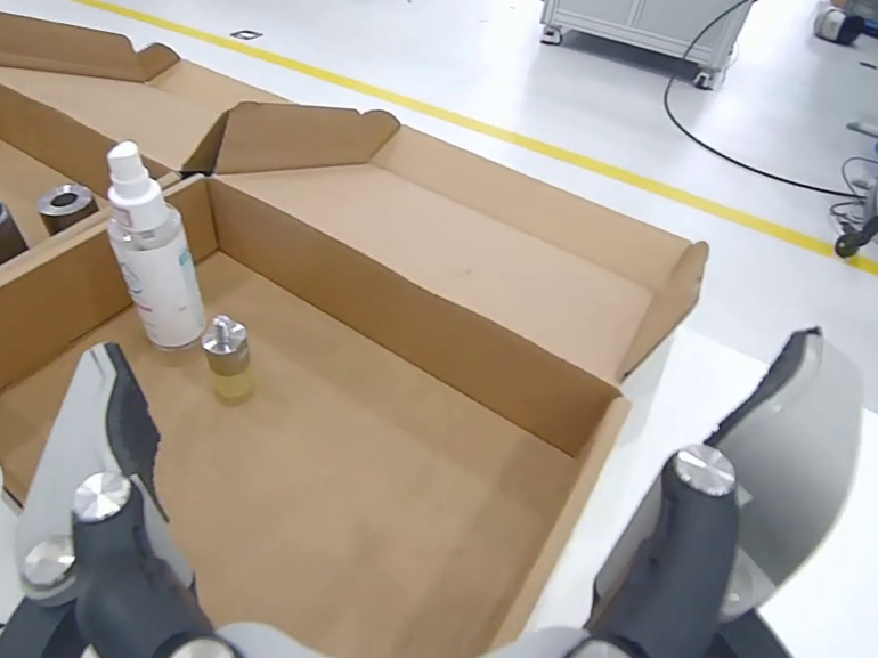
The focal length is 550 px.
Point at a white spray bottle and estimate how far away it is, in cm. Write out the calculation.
Position in the image: (153, 267)
Opposite edges: (114, 257), (186, 235)
Size in pixels = sqrt((186 - 114)**2 + (257 - 235)**2) = 75 px
Actual size ~ 4.1 cm
Depth = focal length * actual size / size in pixels = 550 * 4.1 / 75 = 30.1 cm
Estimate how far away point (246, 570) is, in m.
0.272
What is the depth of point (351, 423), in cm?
34.0
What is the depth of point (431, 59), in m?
2.478
